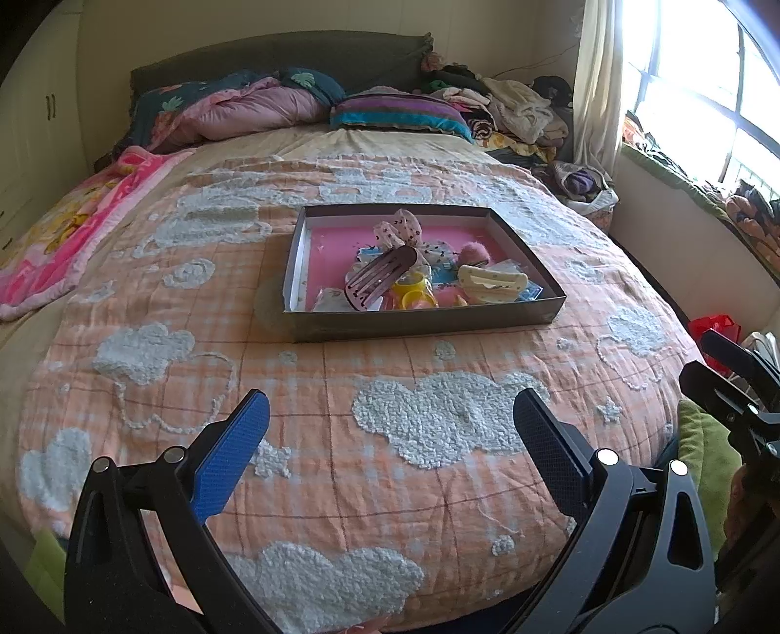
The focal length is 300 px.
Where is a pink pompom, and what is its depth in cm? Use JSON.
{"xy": [471, 254], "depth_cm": 35.4}
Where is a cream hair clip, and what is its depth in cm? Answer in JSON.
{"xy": [492, 283], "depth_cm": 30.1}
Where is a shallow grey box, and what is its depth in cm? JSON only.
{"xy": [414, 326], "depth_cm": 28.3}
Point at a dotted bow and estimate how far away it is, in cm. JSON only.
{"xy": [400, 229], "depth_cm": 37.7}
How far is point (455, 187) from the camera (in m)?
0.627
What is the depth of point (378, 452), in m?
0.209
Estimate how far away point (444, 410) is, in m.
0.243
